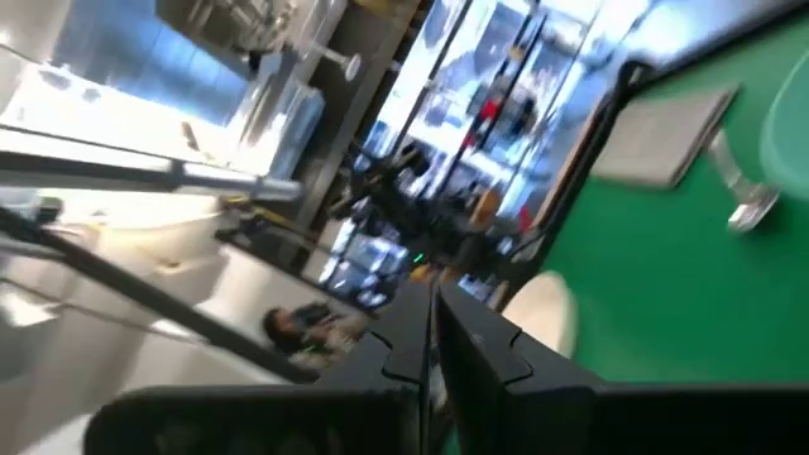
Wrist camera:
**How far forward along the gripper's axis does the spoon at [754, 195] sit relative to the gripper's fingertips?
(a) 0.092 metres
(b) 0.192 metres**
b

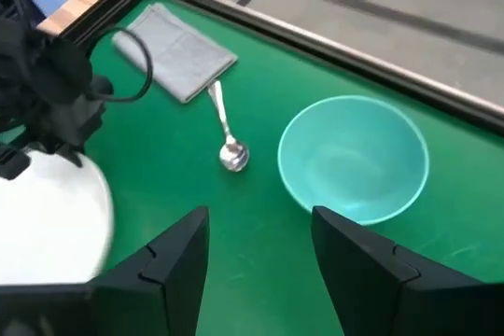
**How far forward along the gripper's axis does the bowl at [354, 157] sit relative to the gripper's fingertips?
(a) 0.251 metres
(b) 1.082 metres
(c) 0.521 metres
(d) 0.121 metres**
a

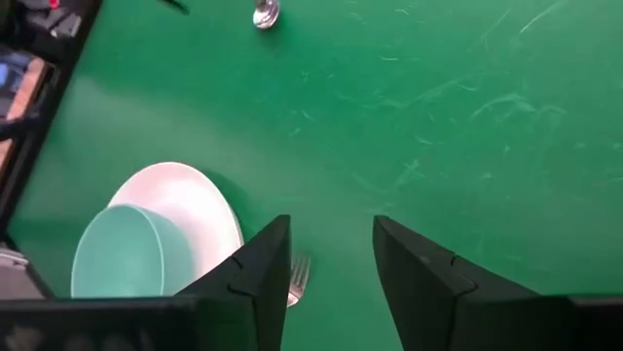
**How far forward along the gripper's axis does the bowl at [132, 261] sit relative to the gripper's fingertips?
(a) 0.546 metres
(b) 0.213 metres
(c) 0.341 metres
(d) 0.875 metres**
b

